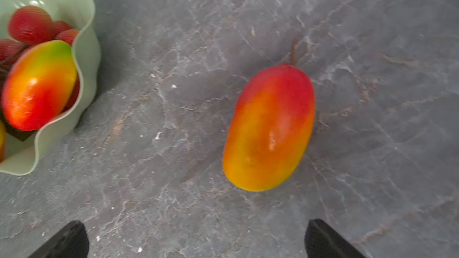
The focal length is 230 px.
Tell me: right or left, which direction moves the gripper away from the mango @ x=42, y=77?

right

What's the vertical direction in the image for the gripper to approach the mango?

up

